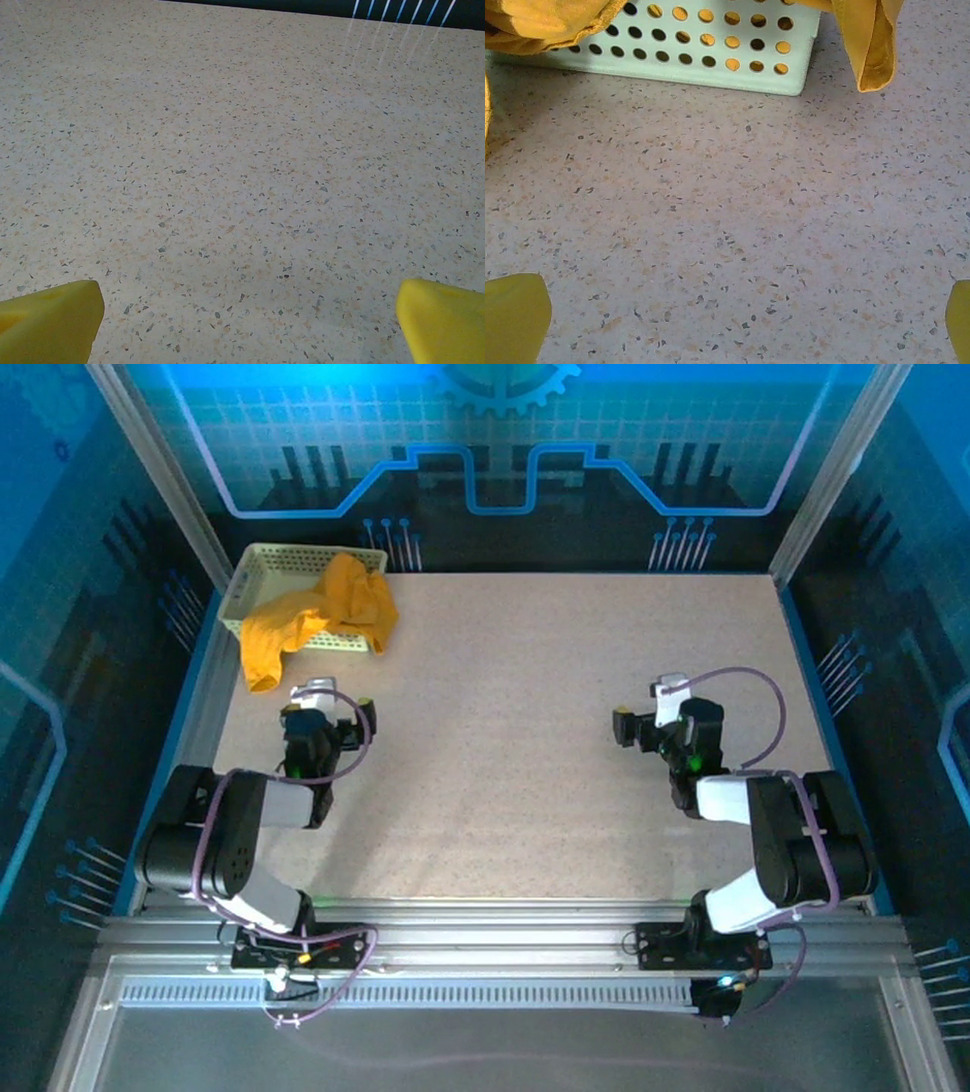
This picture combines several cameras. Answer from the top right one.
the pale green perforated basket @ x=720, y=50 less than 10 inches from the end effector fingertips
Yes.

